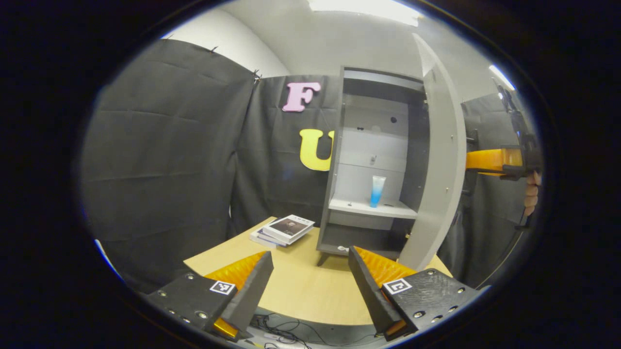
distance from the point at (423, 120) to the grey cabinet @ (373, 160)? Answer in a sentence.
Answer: In the real scene, the point at (423, 120) and the grey cabinet @ (373, 160) are separated by 369 millimeters, point to point.
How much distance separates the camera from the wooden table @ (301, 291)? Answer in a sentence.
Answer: The estimated depth of the wooden table @ (301, 291) from the camera is 420 millimeters.
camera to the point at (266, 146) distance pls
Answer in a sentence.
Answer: Looking through the camera, the point at (266, 146) is about 1130 millimeters away.
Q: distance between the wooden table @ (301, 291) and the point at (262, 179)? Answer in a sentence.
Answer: The segment joining the wooden table @ (301, 291) and the point at (262, 179) has a length of 908 millimeters.
